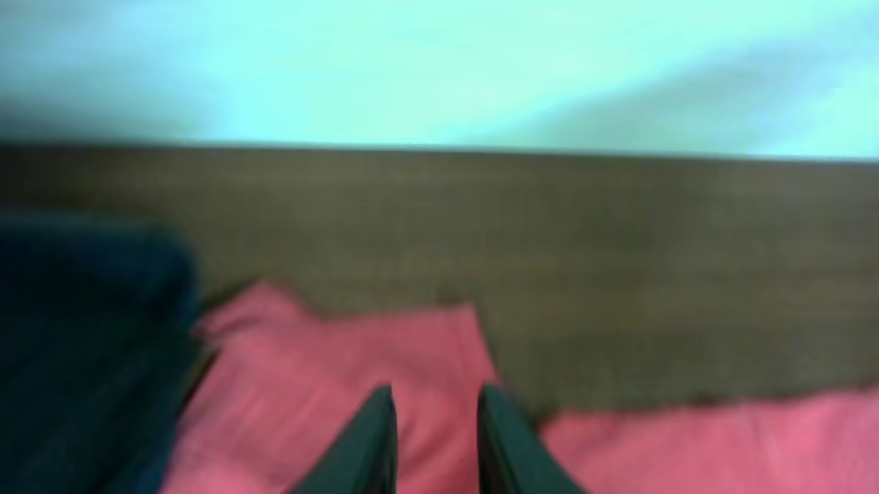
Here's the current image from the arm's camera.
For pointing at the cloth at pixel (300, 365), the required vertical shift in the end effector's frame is down.
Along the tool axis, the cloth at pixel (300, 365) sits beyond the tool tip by 15 centimeters.
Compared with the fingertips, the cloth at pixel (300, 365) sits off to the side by 9 centimeters left.
